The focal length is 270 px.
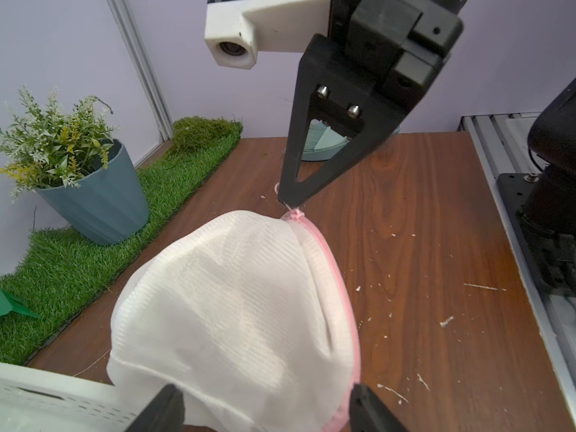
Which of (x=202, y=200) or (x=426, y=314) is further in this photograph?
(x=202, y=200)

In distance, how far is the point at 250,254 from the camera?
0.141 meters

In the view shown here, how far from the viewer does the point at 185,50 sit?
1.951 ft

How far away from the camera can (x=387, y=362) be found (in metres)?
0.257

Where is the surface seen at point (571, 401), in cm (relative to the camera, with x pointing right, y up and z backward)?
(23.0, -14.1, -22.8)

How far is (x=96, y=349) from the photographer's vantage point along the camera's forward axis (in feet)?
0.952

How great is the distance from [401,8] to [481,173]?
409mm

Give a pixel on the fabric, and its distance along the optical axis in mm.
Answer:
[235, 309], 141 mm

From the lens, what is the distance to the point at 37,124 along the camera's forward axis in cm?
30.5

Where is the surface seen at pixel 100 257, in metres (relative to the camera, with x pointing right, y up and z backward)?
(-0.292, -0.060, -0.384)

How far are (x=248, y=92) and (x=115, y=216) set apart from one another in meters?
0.389

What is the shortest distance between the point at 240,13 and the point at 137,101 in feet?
1.920

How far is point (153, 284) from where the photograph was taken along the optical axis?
13.9 cm

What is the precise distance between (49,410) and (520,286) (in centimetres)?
50.2

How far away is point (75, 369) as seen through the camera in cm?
27.5

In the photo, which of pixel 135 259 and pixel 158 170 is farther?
pixel 158 170

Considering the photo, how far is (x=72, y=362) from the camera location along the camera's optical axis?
0.281m

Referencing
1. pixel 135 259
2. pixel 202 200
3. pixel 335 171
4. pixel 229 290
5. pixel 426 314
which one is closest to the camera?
pixel 229 290
